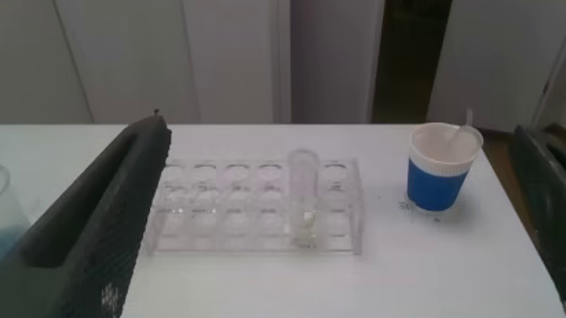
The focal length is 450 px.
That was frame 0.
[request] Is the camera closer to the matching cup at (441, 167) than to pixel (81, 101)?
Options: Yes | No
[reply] Yes
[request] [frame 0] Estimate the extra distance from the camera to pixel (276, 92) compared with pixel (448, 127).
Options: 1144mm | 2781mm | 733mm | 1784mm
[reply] 733mm
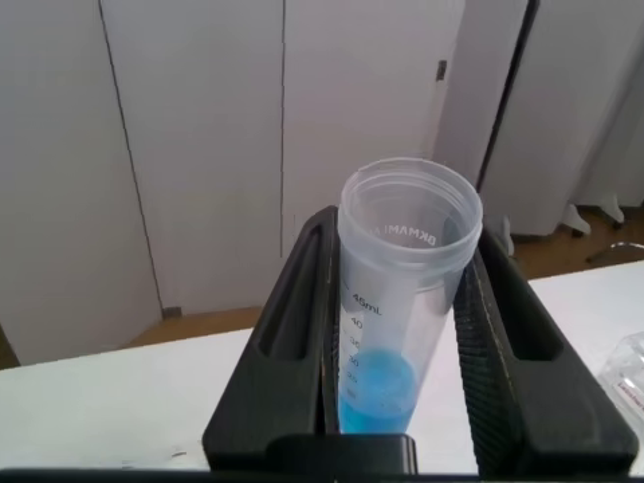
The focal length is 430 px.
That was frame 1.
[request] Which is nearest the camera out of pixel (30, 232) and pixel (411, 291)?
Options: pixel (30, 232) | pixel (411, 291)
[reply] pixel (411, 291)
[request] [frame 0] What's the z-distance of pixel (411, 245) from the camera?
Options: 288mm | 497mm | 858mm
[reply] 497mm
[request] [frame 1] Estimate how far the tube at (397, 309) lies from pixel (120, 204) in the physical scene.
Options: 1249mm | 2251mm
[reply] 1249mm
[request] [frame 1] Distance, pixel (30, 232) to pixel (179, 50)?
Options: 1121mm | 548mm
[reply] 548mm
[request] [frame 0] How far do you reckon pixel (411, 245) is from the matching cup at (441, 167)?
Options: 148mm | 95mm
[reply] 95mm
